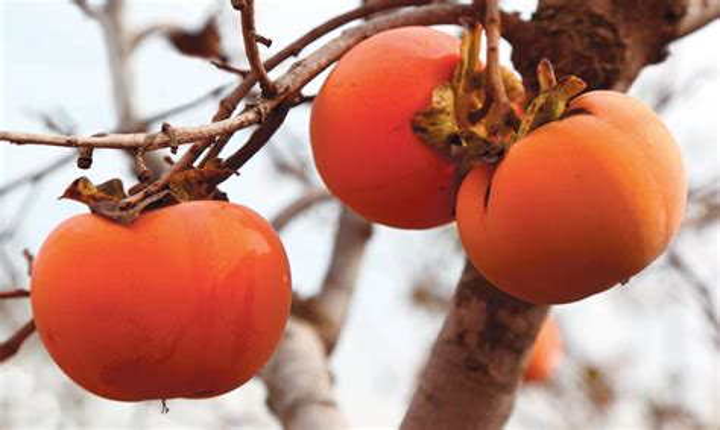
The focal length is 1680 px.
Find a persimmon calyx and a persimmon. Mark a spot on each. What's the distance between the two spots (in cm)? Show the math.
Persimmon calyx: at (175, 193), depth ≈ 50.7 cm
Persimmon: at (163, 301), depth ≈ 47.7 cm
Offset across the image ≈ 3.1 cm
Depth offset = 50.7 - 47.7 = 3.0 cm
Distance = √(offset across the image² + depth offset²) = √(3.1² + 3.0²) = 4.3 cm
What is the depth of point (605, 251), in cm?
47.0
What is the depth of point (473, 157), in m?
0.51
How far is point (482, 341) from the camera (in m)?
0.60
